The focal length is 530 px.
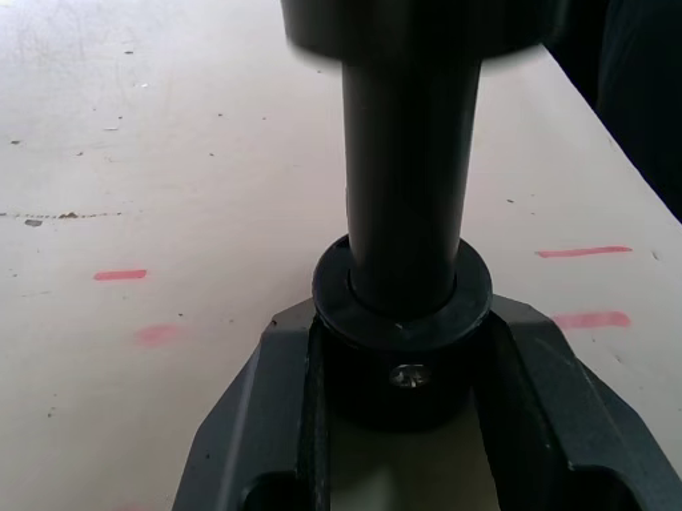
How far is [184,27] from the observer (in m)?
0.221

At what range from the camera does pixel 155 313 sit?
113 millimetres

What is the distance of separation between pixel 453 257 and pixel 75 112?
153 millimetres

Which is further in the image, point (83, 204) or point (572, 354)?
point (83, 204)

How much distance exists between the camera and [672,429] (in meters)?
0.094

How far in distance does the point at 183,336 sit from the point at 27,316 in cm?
3.6

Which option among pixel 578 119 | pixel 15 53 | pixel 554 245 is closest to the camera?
pixel 554 245

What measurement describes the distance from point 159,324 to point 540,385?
78mm

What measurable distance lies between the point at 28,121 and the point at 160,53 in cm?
5.7

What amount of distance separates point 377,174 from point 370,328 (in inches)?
0.93

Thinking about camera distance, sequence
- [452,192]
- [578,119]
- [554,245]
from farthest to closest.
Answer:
1. [578,119]
2. [554,245]
3. [452,192]

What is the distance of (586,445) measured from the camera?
59 mm

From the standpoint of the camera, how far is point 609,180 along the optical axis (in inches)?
5.85

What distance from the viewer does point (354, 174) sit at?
0.068 metres

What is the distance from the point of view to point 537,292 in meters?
0.118

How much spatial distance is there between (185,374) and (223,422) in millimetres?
39

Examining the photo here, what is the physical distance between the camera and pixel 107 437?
9.3 cm

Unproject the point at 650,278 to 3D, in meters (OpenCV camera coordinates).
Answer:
(0.073, 0.006, 0.121)

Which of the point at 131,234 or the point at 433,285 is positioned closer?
the point at 433,285

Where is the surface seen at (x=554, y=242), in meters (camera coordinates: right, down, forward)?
(0.054, -0.003, 0.130)

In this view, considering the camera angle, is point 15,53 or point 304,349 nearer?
point 304,349

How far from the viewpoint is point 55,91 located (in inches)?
7.33

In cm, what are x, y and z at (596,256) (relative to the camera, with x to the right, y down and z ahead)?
(6.2, 0.0, 12.6)
